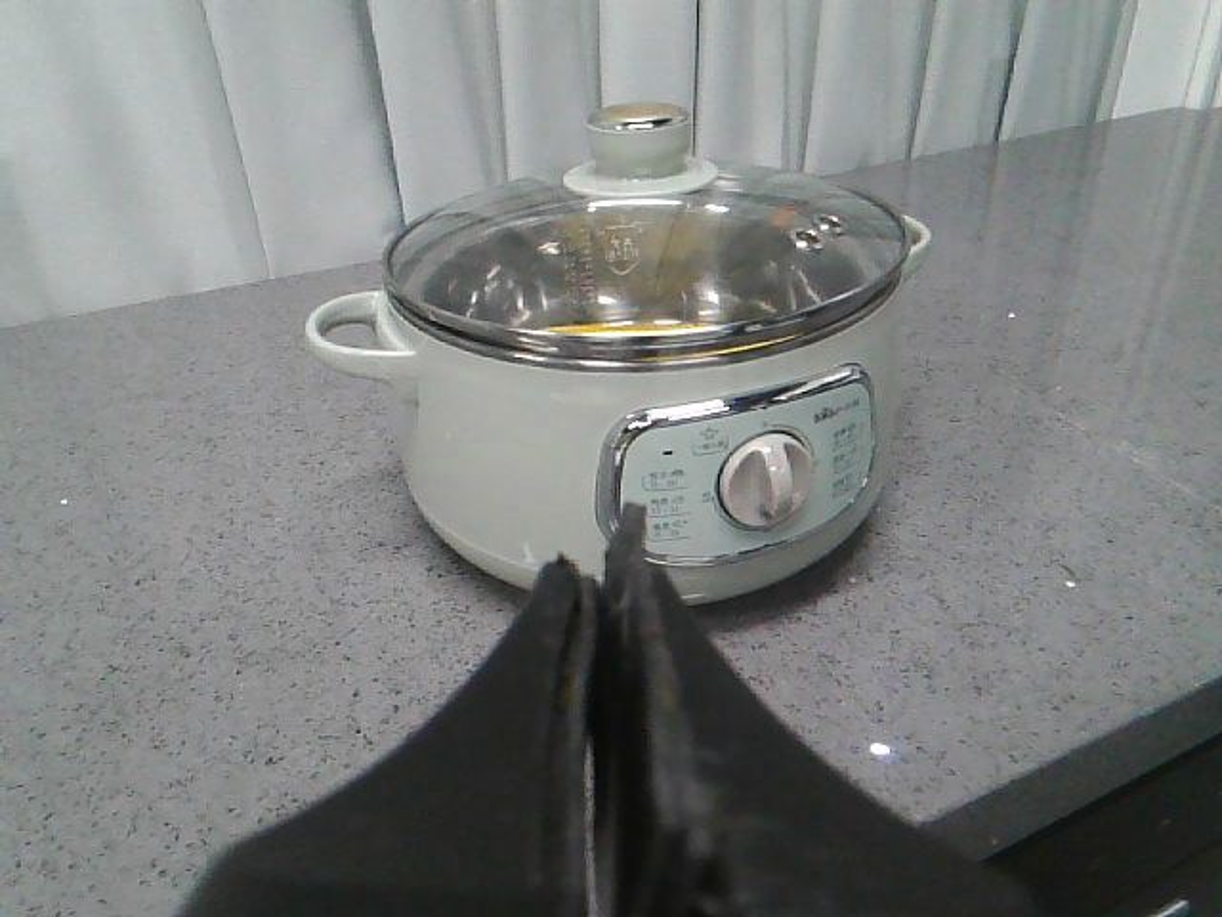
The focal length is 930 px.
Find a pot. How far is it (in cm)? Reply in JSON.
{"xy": [690, 352], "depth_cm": 34.2}
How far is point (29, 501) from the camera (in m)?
0.526
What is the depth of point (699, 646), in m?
0.096
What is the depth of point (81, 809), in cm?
35.0
